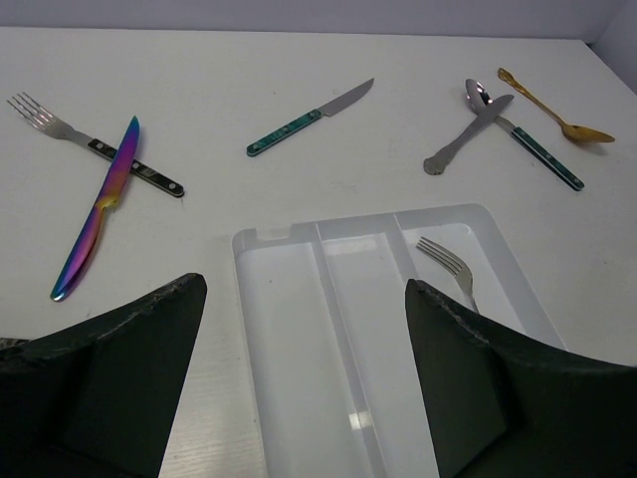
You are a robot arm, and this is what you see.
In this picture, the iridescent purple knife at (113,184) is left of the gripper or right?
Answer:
left
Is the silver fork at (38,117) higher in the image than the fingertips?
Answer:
yep
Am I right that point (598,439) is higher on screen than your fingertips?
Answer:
nope
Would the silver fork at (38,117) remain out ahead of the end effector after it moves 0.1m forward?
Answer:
yep
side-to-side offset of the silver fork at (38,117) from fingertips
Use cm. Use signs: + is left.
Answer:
29.9
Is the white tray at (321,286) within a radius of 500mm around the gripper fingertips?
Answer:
yep
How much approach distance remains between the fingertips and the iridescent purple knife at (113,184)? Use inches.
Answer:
7.9
